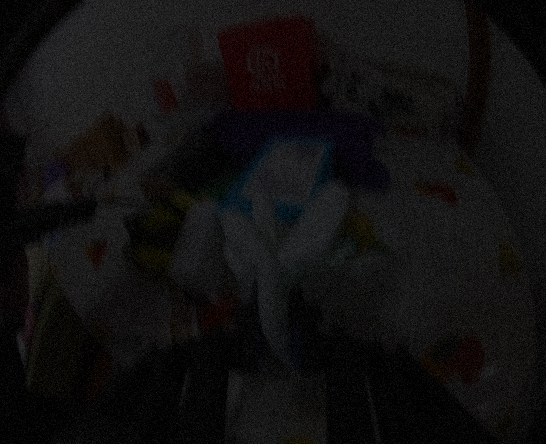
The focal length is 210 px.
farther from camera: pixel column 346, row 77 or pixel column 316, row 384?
pixel column 346, row 77
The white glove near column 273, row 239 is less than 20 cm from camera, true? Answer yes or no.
yes
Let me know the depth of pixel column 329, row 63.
37.4 cm
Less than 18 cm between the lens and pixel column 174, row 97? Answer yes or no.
no
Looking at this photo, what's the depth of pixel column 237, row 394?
9.5 cm
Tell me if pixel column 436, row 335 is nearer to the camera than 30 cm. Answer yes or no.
yes
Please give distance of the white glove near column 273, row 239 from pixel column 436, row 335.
17.2 cm
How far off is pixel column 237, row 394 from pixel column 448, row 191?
36.7 cm
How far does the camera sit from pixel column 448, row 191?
24.7 cm
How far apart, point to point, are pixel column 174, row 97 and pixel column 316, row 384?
64.5 cm
